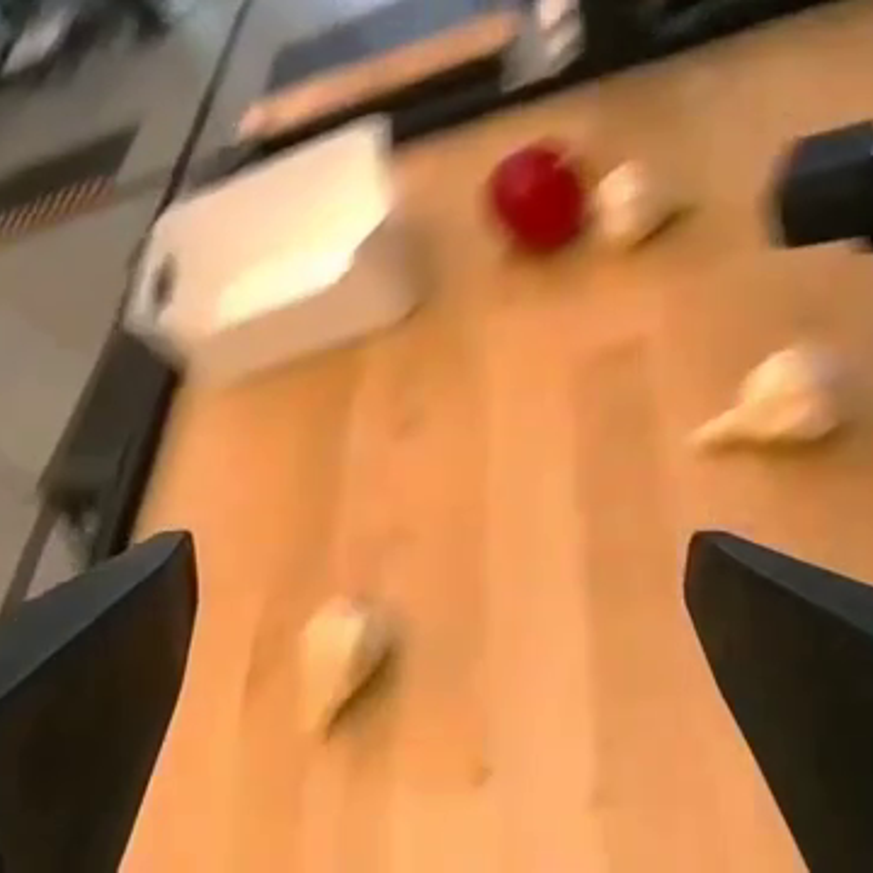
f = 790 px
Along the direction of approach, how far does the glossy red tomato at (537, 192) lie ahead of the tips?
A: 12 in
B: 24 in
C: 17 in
C
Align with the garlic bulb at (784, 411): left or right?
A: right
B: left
A
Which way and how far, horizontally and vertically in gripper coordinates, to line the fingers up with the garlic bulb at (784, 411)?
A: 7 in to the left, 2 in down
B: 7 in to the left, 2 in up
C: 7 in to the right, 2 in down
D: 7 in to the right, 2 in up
C
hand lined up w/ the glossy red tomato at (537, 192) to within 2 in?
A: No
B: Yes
A
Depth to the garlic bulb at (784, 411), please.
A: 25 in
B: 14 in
B
